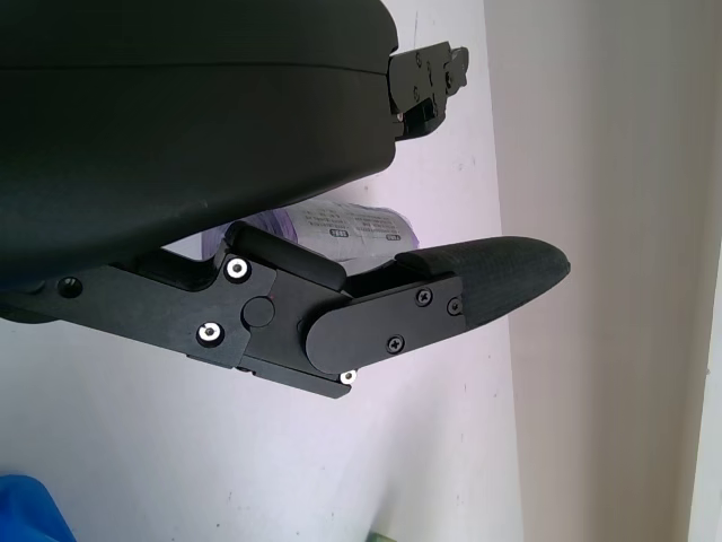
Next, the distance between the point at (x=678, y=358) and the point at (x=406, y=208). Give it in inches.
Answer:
14.5
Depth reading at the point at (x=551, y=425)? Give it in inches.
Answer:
21.8
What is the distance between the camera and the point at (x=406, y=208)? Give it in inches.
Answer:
12.4
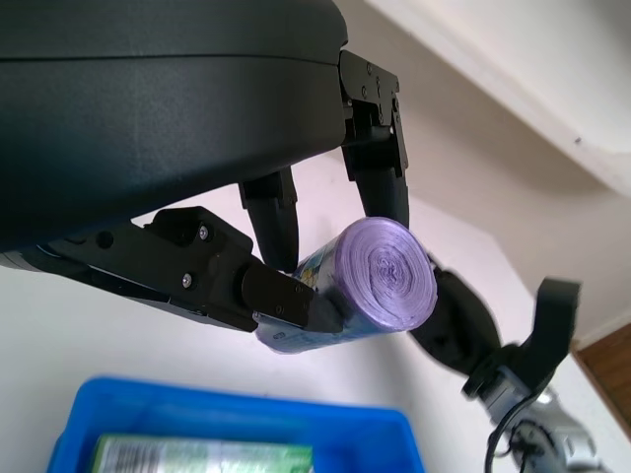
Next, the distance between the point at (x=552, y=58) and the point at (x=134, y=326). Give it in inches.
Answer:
34.2
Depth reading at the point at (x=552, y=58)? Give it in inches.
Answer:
29.8
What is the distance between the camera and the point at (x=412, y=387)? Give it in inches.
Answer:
20.4
